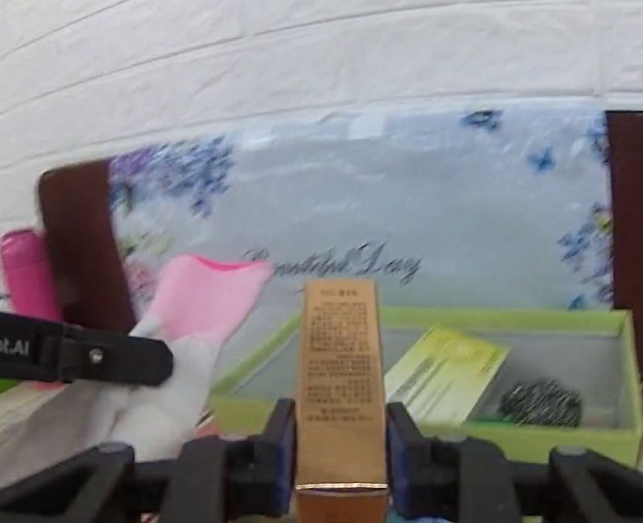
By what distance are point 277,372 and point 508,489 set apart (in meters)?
0.37

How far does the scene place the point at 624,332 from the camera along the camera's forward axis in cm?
35.4

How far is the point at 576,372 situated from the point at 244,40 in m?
0.41

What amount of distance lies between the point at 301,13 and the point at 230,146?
0.14 meters

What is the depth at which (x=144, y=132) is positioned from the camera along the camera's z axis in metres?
0.56

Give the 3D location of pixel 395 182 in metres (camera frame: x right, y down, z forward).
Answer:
(0.059, -0.063, 0.433)

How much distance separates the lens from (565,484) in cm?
7.6

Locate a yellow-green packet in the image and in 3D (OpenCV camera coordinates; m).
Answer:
(448, 367), at (0.091, 0.075, 0.382)

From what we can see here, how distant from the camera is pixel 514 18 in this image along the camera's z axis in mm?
378

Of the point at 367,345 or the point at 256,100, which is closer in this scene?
the point at 367,345

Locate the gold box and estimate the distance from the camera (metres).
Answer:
(341, 385), 0.137 metres

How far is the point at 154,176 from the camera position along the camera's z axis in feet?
1.76

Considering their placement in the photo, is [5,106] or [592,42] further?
[5,106]

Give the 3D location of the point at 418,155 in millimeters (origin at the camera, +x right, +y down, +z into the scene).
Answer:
(75, -83, 419)

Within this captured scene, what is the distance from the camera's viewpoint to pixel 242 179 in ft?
1.61

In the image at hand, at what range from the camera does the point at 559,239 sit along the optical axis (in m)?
0.39

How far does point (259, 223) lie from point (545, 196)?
250 millimetres

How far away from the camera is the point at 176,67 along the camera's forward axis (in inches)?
20.43

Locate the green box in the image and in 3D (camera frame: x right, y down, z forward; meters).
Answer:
(629, 378), at (0.189, 0.070, 0.294)

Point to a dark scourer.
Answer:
(544, 404)
